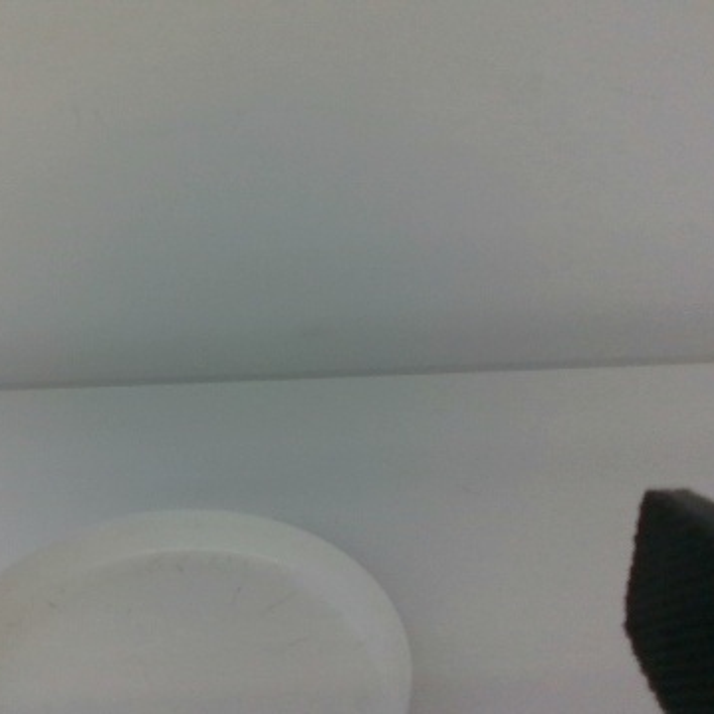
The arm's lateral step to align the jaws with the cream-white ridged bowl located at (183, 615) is 2.9 cm to the left.
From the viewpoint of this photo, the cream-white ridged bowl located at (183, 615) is 38.5 cm away.
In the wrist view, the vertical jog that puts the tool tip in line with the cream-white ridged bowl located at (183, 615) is 17.5 cm down.
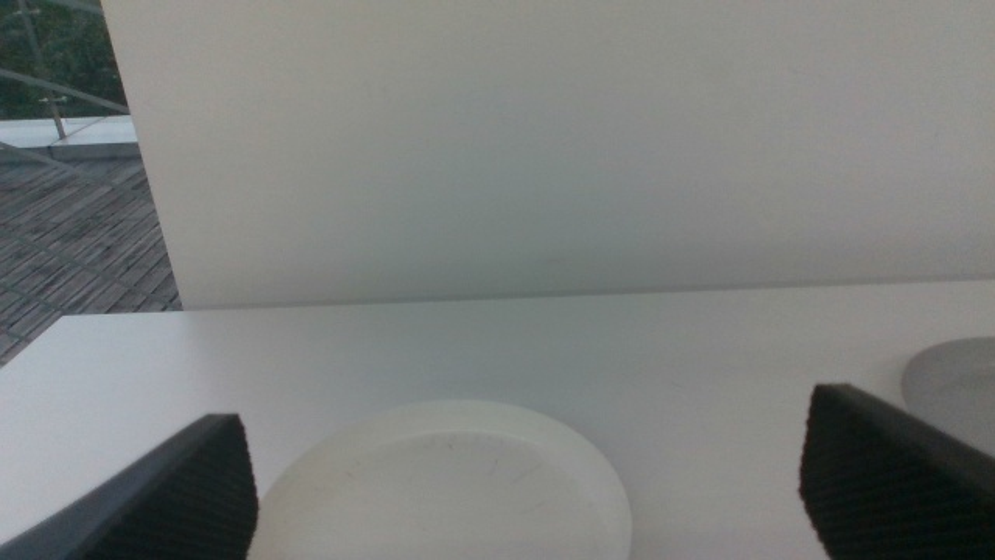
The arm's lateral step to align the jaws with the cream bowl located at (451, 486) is 2.9 cm to the left.
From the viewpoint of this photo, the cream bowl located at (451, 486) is 38.2 cm away.
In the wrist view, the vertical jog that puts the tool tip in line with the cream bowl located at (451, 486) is 17.4 cm down.
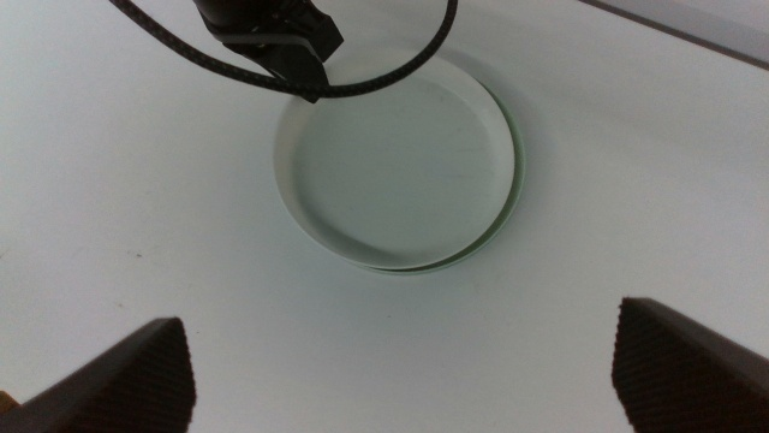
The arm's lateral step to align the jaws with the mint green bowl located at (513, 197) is 9.3 cm to the right.
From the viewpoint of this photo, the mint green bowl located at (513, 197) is 41.9 cm away.
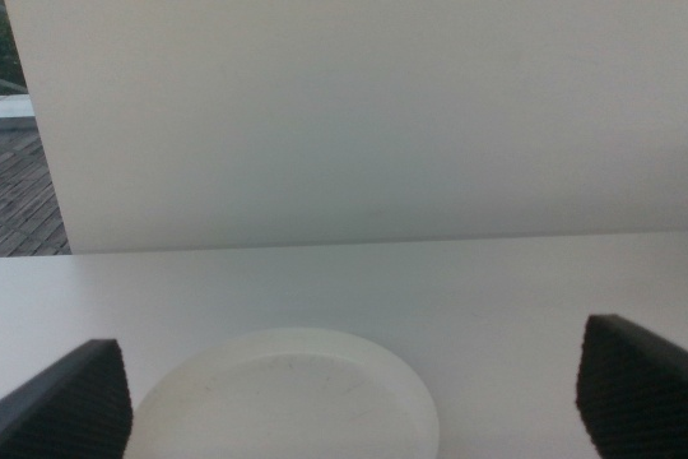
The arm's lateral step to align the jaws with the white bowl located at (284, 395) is 3.4 cm to the left.
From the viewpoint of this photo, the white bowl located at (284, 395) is 38.5 cm away.
